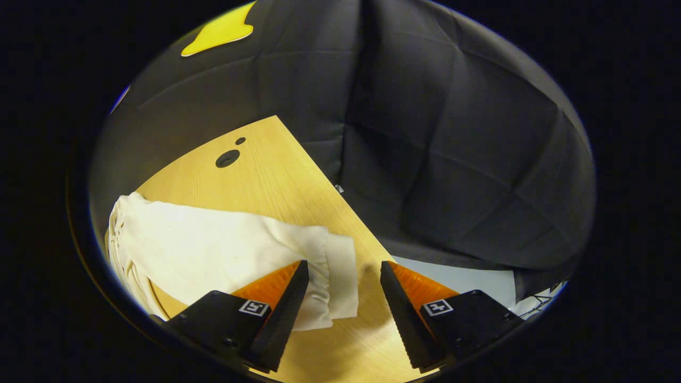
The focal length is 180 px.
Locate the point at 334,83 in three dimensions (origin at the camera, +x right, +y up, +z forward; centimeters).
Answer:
(-2.0, 35.6, 37.7)

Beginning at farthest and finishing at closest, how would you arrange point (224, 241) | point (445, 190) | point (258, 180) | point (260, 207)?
point (445, 190)
point (258, 180)
point (260, 207)
point (224, 241)

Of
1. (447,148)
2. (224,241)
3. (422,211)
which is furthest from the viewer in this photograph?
(422,211)

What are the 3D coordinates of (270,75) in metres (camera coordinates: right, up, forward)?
(-0.165, 0.315, 0.273)

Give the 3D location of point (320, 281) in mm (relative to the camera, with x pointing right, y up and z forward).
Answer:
(-18, -83, 128)

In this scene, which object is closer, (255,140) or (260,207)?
(260,207)

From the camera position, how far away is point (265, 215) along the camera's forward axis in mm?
175

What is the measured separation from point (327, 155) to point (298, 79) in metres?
0.34

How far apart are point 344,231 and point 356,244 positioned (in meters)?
0.02

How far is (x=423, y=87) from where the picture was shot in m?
0.26

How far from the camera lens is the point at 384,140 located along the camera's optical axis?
1.420ft

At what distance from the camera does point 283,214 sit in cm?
17.5

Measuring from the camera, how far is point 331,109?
46.1 cm

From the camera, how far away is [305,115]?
0.44 metres

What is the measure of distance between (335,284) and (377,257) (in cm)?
4.8

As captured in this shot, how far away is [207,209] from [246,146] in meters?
0.15

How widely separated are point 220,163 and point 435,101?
443 mm

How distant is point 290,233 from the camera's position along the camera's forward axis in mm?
157

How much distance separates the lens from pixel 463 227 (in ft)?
1.33

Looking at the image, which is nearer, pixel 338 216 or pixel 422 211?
pixel 338 216

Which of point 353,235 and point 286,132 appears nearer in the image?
point 353,235

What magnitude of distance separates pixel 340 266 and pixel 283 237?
0.06 metres

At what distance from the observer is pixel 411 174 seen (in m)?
0.43
